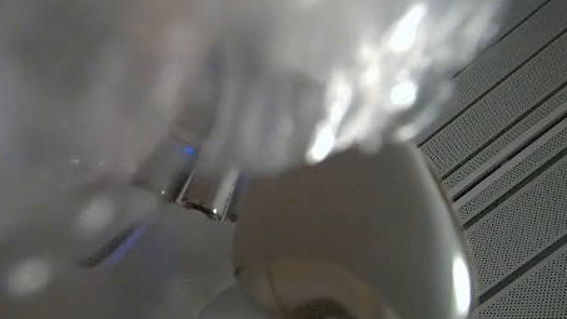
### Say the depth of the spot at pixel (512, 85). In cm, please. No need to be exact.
I'd say 137 cm.

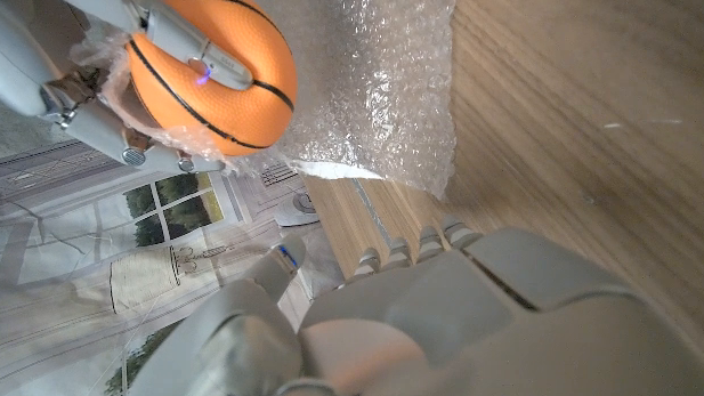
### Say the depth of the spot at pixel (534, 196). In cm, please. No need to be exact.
I'd say 16 cm.

